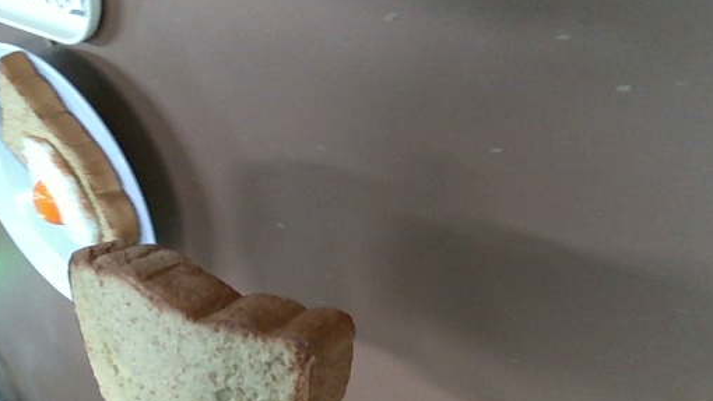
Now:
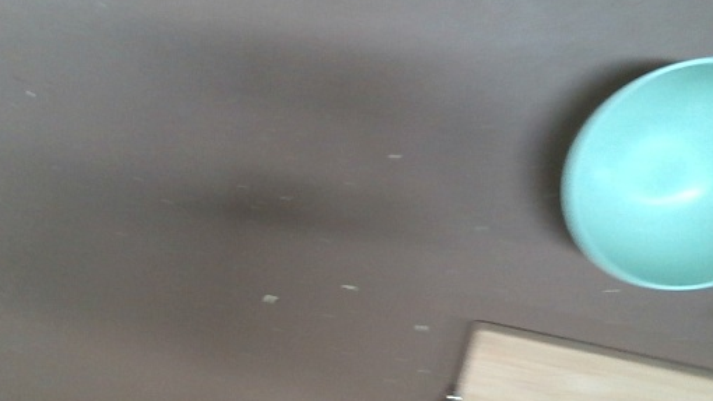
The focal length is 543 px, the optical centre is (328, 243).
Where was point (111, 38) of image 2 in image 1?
out of view
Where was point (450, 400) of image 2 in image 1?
out of view
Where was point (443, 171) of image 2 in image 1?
out of view
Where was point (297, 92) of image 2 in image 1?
out of view
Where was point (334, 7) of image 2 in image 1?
out of view
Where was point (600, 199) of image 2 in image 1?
out of view
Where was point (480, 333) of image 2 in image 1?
out of view
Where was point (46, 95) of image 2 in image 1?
out of view
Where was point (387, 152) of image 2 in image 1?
out of view
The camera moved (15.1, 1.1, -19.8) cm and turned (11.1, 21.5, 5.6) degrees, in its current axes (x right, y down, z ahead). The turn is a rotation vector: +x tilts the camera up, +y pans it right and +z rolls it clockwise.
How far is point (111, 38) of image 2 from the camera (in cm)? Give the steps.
Same point in image 1: out of view, so can't triangulate
Estimated depth ≈ 39.5 cm
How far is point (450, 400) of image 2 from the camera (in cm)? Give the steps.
Same point in image 1: out of view, so can't triangulate
Estimated depth ≈ 43.1 cm
